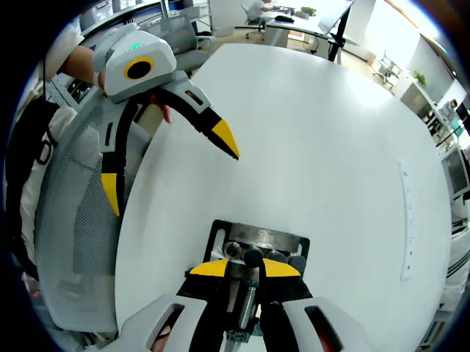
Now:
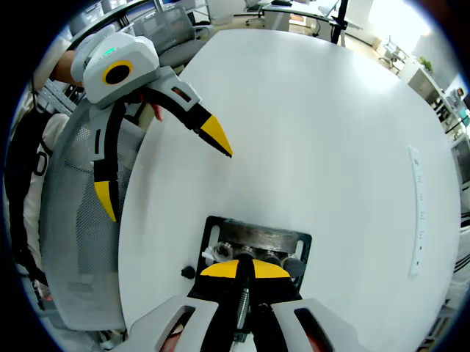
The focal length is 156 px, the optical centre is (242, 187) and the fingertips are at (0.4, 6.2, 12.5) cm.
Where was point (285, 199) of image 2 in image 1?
[285, 205]
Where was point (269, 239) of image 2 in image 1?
[274, 239]
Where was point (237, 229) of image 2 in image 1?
[245, 230]
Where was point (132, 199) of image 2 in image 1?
[136, 200]
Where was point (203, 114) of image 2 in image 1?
[213, 117]
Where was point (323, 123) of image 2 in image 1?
[319, 135]
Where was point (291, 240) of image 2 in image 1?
[293, 240]
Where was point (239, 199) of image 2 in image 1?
[243, 204]
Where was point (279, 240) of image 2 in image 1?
[283, 240]
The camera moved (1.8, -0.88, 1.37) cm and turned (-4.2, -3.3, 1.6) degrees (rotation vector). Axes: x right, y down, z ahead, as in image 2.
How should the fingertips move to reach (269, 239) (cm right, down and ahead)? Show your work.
Match in image 1: (274, 239)
Lens distortion: small
Corrected for the turn = (274, 239) rotated by (4.2, 3.3, -1.6) degrees = (284, 226)
Parallax in x = 284 - 269 = 15 px
Pixels from centre = 284 - 242 = 42 px
Depth = (focal length × move right - pixels from centre × move ahead) / parallax = (156 × 1.8 - 42 × 1.37) / 15 = (280.8 - 57.54) / 15 = 223.26 / 15 = 14.9 cm
Right of the camera ≈ 2.7 cm
Down from the camera ≈ 5.2 cm
Offset = (right, down, depth) - fingertips = (2.7, 5.2, 14.9) - (0.4, 6.2, 12.5) = (2.3, -1.0, 2.4) cm
Between the fingers? no
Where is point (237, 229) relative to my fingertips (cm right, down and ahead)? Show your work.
Match in image 1: (245, 230)
Lens distortion: small
Corrected for the turn = (245, 230) rotated by (4.2, 3.3, -1.6) degrees = (255, 218)
Parallax in x = 255 - 237 = 18 px
Pixels from centre = 255 - 242 = 13 px
Depth = (focal length × move right - pixels from centre × move ahead) / parallax = (156 × 1.8 - 13 × 1.37) / 18 = (280.8 - 17.81) / 18 = 262.99 / 18 = 14.6 cm
Right of the camera = (x - centre x) × depth / focal length = (237 - 242) × 14.6 / 156 = -0.5 cm
Down from the camera = (y - centre y) × depth / focal length = (229 - 187) × 14.6 / 156 = 3.9 cm
Offset = (right, down, depth) - fingertips = (-0.5, 3.9, 14.6) - (0.4, 6.2, 12.5) = (-0.9, -2.3, 2.1) cm
Between the fingers? no
